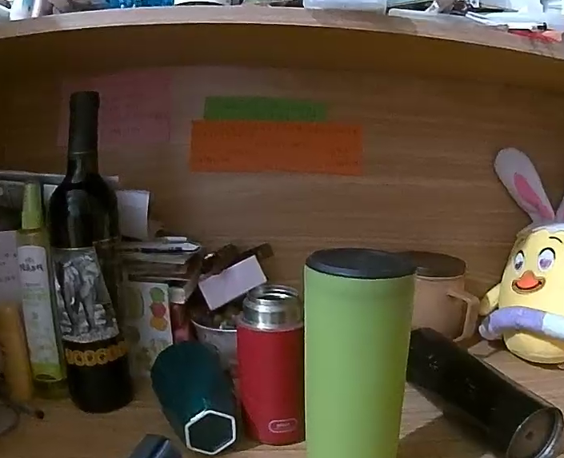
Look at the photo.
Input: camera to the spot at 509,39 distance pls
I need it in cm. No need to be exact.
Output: ~37cm.
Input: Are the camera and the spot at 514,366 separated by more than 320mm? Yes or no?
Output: Yes.
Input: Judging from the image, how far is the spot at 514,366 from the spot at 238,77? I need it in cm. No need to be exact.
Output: ~48cm.
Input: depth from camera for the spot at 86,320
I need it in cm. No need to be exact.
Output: ~42cm.
